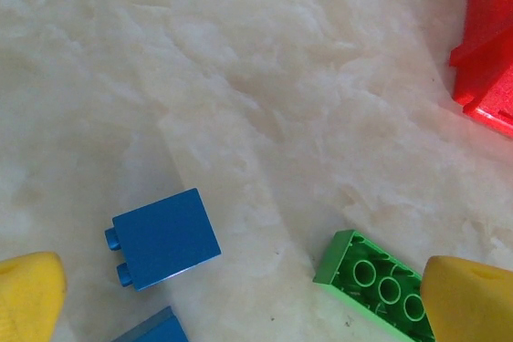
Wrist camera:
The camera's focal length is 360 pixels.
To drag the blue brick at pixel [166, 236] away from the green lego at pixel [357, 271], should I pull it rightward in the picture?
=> no
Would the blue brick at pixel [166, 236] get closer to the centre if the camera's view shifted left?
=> yes
